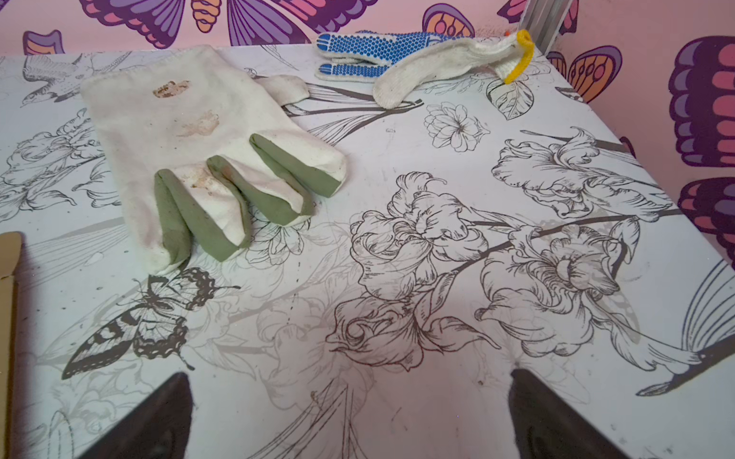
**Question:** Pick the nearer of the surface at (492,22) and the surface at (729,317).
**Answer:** The surface at (729,317)

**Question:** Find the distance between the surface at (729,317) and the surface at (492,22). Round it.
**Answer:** 0.37 meters

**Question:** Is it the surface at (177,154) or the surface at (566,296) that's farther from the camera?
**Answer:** The surface at (177,154)

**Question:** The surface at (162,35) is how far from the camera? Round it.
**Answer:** 0.36 meters

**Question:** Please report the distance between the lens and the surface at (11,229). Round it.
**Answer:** 0.21 meters

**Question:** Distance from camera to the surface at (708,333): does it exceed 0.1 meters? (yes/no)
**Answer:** Yes

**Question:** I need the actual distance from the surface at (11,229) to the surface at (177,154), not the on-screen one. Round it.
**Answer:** 0.11 meters

